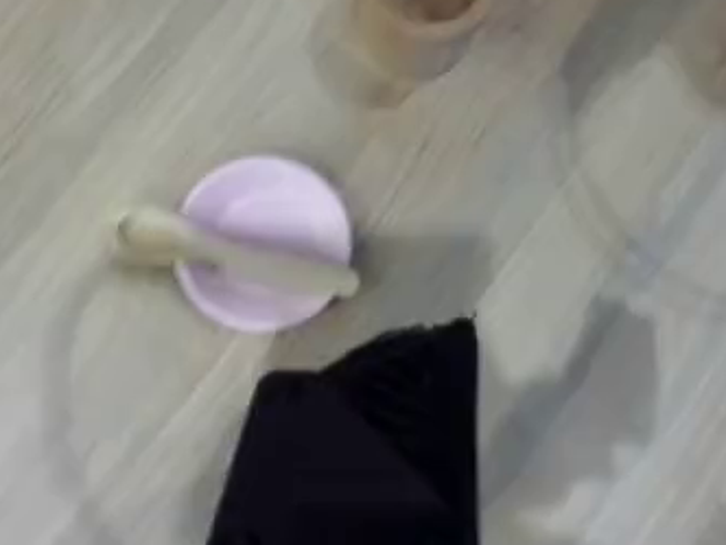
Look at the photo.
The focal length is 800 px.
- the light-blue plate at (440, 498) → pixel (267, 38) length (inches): Not in this picture
